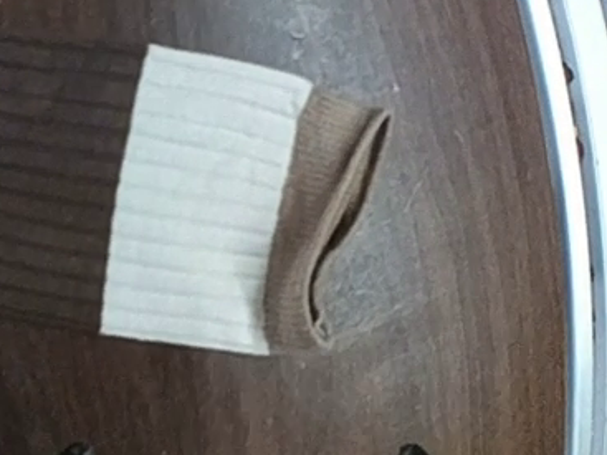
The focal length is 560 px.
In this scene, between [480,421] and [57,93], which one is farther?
[480,421]

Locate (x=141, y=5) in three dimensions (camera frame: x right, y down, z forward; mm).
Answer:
(-45, -62, 142)

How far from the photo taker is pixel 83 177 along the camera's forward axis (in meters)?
0.140

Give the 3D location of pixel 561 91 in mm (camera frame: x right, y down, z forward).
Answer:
(94, -47, 184)

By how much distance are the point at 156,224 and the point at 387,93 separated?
79 millimetres

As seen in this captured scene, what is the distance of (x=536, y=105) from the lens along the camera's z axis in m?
0.181

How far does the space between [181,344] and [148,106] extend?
67mm

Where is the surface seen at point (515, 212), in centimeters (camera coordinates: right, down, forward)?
(7.2, -0.4, 18.1)

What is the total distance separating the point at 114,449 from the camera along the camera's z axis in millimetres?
148

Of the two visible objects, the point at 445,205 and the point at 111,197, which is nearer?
the point at 111,197

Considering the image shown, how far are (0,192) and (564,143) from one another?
18.4 centimetres

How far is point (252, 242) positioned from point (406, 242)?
4.8 cm

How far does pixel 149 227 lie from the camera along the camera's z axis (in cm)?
14.6

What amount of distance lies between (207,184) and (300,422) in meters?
0.077

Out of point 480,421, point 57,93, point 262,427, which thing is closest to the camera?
point 57,93

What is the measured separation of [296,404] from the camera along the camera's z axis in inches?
6.40

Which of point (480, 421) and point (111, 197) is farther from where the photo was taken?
point (480, 421)

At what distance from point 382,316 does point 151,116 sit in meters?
0.090

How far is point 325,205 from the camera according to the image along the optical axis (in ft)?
0.514

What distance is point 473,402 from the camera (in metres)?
0.181

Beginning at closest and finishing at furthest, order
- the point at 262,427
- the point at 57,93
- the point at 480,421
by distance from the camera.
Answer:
the point at 57,93 < the point at 262,427 < the point at 480,421

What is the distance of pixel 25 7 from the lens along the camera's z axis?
13.3 centimetres

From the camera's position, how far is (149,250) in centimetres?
14.7
